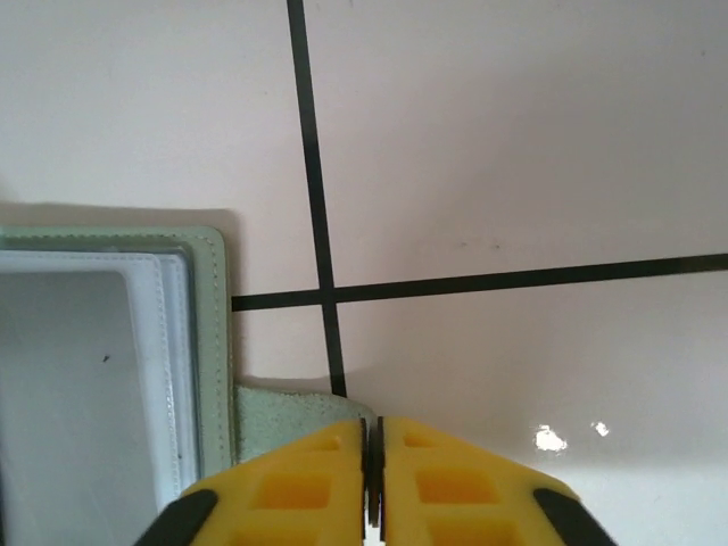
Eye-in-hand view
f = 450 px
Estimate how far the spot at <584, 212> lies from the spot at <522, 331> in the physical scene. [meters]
0.03 meters
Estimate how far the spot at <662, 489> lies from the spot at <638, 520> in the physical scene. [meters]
0.01 meters
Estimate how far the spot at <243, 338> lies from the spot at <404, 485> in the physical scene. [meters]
0.07 meters
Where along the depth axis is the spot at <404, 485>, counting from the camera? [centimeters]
6 centimeters
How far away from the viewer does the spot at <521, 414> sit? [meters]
0.11 meters
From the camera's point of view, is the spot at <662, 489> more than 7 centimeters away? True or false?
true
